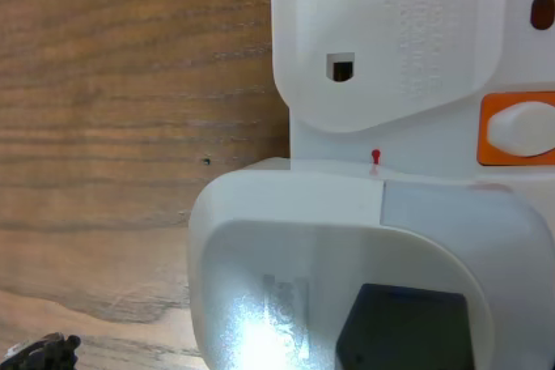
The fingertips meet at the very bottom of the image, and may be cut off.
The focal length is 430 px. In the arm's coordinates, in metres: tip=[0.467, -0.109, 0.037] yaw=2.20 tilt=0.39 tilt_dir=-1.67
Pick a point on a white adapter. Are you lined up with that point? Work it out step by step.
White adapter: pixel (436, 59)
Where the gripper would land: (269, 357)
Error right in the image ≈ 0.031 m
Error up in the image ≈ 0.065 m
Image right, in the arm's axes = (cos(yaw), sin(yaw)) = (cos(2.20), sin(2.20)) = (-0.589, 0.808)
Image up, in the arm's axes = (-sin(yaw), cos(yaw)) = (-0.808, -0.589)
Move = error right * image right + error up * image up = 0.031 * (-0.589, 0.808) + 0.065 * (-0.808, -0.589) = (-0.071, -0.013) m
Goal = tip + move = (0.467, -0.109) + (-0.071, -0.013) = (0.396, -0.122) m
Length of the move = sqrt((-0.071)^2 + (-0.013)^2) = 0.072 m
Lined up (within 0.02 m)? 0.072 >= 0.02, so no
